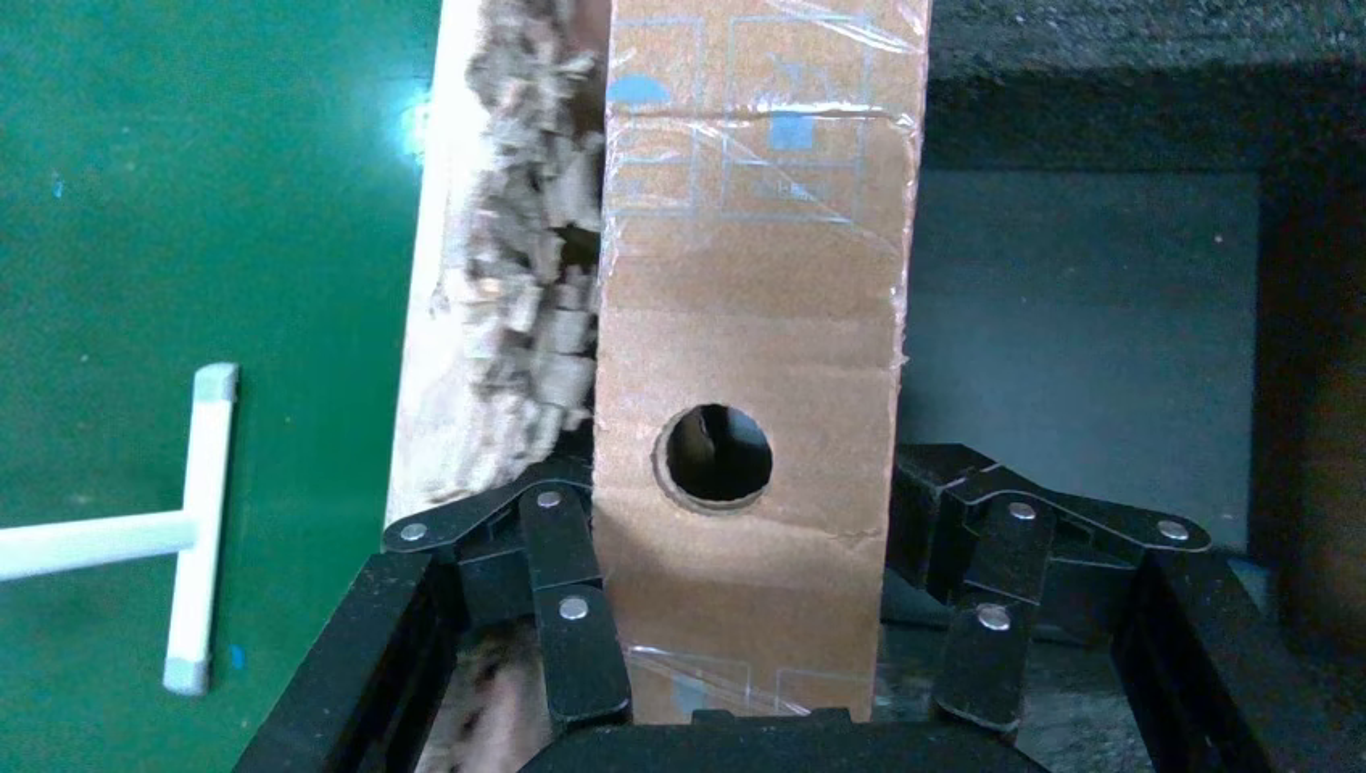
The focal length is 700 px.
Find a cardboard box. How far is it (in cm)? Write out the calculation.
Pixel: (765, 92)
Endpoints: (600, 354), (899, 364)
Apparent size = sqrt((899 - 600)^2 + (364 - 354)^2) = 299 px
Actual size ≈ 5.1 cm
Distance from the camera = focal length * actual size / apparent size = 700 * 5.1 / 299 = 11.9 cm
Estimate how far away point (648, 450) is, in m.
0.12
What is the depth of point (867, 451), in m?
0.12
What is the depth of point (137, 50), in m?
0.38
